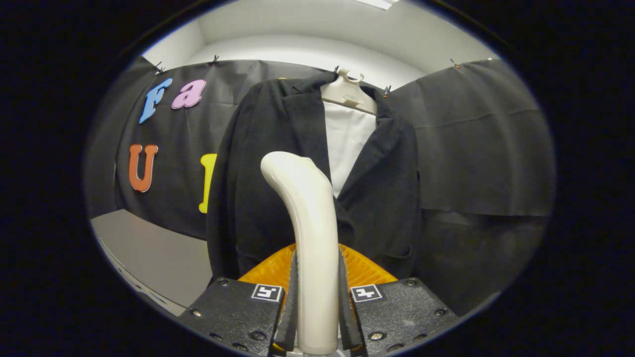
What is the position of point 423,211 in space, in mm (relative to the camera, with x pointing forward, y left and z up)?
(516, -391, -137)

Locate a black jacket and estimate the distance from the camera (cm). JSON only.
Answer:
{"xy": [248, 178], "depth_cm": 20.7}

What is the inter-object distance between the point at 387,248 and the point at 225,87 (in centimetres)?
102.1

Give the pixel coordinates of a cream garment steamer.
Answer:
(307, 223)

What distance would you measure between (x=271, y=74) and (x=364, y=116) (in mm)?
769

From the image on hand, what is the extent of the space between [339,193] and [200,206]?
2.346 feet

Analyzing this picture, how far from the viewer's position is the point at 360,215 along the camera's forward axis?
246mm

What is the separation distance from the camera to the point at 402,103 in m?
0.719

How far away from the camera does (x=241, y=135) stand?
226mm

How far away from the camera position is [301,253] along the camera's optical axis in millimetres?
101

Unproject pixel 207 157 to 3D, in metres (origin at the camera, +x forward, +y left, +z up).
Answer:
(0.594, 0.531, 0.125)

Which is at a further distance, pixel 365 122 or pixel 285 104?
pixel 365 122

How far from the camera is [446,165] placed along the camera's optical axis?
0.452 metres

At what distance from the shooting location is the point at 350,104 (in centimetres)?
28.3

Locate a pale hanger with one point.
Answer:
[347, 93]

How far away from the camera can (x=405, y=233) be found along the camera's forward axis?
0.266 meters

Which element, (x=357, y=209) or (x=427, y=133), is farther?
(x=427, y=133)

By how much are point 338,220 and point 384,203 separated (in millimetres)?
96

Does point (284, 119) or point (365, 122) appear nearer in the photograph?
point (284, 119)

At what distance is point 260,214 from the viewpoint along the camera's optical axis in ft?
0.678
